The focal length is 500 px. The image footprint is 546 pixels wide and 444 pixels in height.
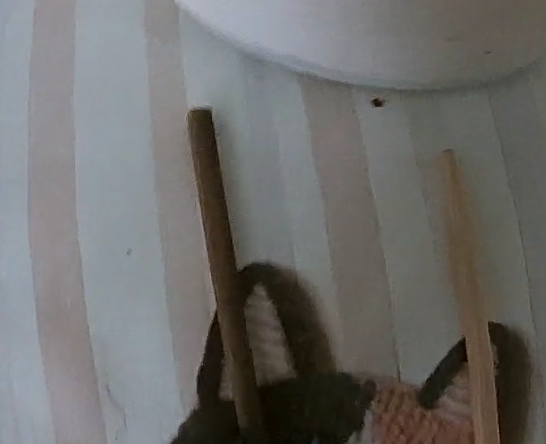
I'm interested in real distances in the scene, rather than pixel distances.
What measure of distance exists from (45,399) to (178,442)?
0.04 metres

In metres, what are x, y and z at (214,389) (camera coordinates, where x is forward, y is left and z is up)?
(0.131, 0.016, -0.046)

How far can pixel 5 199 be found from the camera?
13.3 cm

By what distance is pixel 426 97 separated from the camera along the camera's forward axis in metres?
0.16

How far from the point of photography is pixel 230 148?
0.15 meters

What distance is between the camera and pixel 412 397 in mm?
140

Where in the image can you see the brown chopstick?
[223, 285]

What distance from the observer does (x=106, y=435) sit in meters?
0.12

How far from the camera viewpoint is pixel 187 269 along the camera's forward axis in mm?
138

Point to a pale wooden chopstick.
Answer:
(470,333)

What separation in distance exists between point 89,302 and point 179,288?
26 mm

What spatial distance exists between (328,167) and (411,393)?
74 mm

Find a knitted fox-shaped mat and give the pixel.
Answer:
[422, 423]

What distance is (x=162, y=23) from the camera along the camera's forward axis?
0.490 feet

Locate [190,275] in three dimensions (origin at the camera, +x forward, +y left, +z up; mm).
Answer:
(137, 23, -15)

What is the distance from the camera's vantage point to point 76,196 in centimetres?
13.6

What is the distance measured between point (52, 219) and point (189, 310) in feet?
0.16

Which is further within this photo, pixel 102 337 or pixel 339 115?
pixel 339 115

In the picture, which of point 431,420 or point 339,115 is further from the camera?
point 339,115
